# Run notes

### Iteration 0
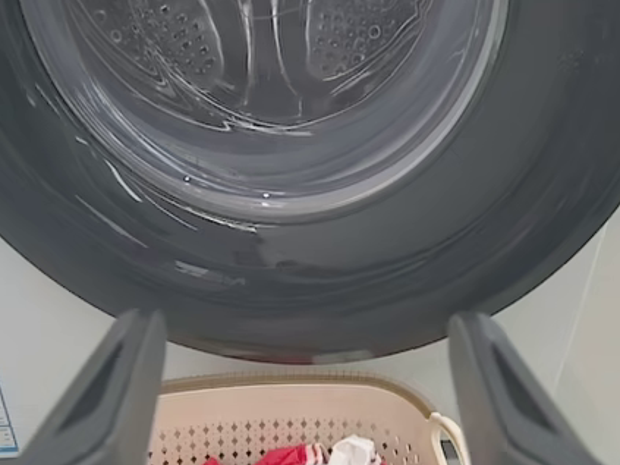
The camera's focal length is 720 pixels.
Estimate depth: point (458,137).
42.2 centimetres.
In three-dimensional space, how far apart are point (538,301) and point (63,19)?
43.6 centimetres.
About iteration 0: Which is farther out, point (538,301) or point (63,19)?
Point (538,301).

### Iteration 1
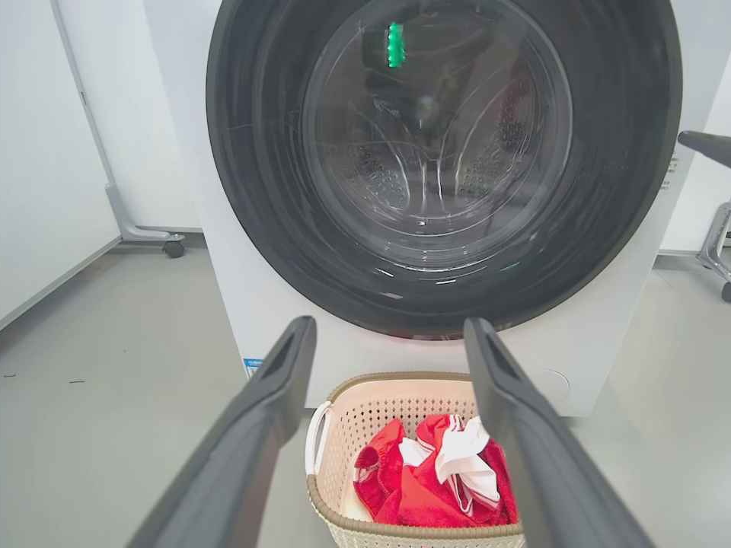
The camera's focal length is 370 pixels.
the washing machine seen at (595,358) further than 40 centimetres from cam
Yes.
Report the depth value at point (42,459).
63.6 centimetres.

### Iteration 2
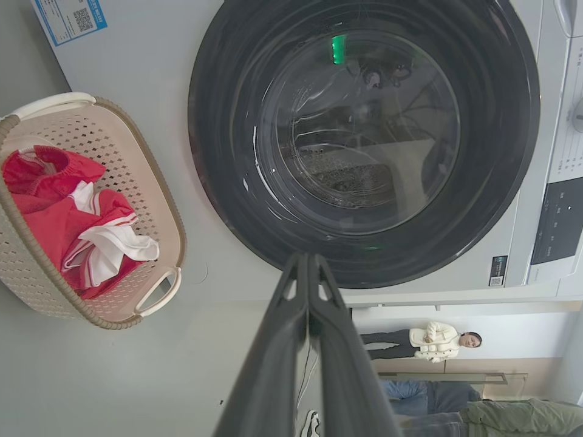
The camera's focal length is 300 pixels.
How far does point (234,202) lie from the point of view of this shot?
42.6 centimetres.
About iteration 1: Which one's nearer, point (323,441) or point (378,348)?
Point (323,441).
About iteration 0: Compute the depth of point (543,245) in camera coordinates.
41.4 centimetres.
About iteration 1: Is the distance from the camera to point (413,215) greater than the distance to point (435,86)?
Yes.
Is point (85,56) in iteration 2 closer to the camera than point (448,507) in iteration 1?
Yes.
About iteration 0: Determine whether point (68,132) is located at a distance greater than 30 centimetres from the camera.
Yes.
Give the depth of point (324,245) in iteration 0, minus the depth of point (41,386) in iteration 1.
-31.4 centimetres.
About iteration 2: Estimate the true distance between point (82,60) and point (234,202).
25.6 centimetres.
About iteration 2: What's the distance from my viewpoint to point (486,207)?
35.8 centimetres.
